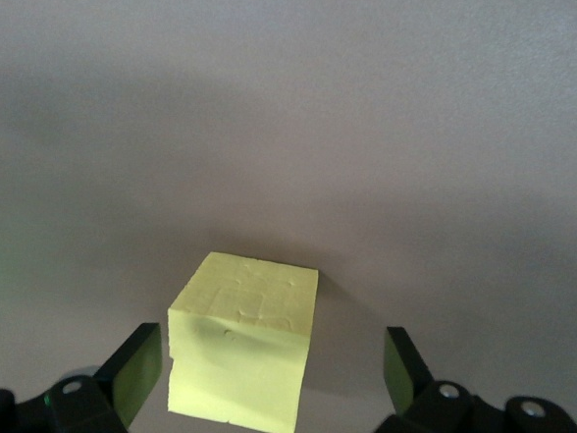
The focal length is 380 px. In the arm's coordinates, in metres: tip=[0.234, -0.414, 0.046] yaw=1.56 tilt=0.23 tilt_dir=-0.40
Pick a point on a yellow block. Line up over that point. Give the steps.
Yellow block: at (240, 317)
Where the gripper would land: (273, 345)
Gap right in the image ~ -0.015 m
Gap up in the image ~ 0.010 m
Image right, in the arm's axes = (cos(yaw), sin(yaw)) = (cos(1.56), sin(1.56)) = (0.011, 1.000)
Image up, in the arm's axes = (-sin(yaw), cos(yaw)) = (-1.000, 0.011)
Move = gap right * image right + gap up * image up = -0.015 * (0.011, 1.000) + 0.010 * (-1.000, 0.011) = (-0.010, -0.015) m
Target = tip + move = (0.234, -0.414) + (-0.010, -0.015) = (0.224, -0.429) m
Length of the move = sqrt((-0.010)**2 + (-0.015)**2) = 0.018 m
Lined up before moving (within 0.02 m)? 0.018 < 0.02, so yes
